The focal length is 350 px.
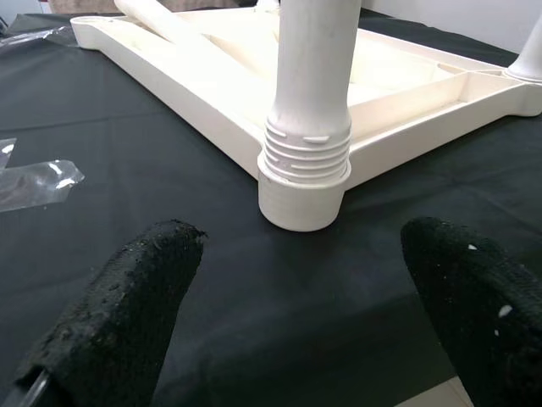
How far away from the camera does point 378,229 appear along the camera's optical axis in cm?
22.4

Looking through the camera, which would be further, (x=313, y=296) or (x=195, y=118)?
(x=195, y=118)

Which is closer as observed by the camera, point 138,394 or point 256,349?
point 138,394

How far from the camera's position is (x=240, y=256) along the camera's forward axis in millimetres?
200

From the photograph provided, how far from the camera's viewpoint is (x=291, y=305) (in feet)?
0.594

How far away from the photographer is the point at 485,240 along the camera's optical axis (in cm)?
7.7

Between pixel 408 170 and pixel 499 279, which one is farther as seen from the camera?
pixel 408 170

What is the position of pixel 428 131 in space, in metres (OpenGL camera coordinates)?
(0.121, 0.058, -0.272)

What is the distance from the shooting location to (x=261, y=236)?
213 mm

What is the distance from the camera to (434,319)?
84mm

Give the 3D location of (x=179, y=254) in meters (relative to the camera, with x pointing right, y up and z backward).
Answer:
(-0.023, -0.012, -0.087)

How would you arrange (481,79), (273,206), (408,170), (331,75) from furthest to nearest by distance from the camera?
(481,79) > (408,170) > (273,206) > (331,75)

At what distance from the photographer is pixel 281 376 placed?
6.46 inches

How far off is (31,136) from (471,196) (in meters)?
0.360

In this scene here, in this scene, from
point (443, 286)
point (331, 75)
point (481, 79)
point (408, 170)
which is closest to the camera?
point (443, 286)

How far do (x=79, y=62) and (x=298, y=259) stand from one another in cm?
44.7

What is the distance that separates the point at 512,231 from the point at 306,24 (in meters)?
0.191

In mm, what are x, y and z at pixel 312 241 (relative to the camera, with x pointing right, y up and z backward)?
(24, -22, -213)

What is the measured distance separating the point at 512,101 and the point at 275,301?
0.340 m

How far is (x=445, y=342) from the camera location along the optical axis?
0.080 metres

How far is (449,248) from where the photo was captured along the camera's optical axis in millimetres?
80

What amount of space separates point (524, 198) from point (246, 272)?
218 mm

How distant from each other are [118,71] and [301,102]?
0.374 metres
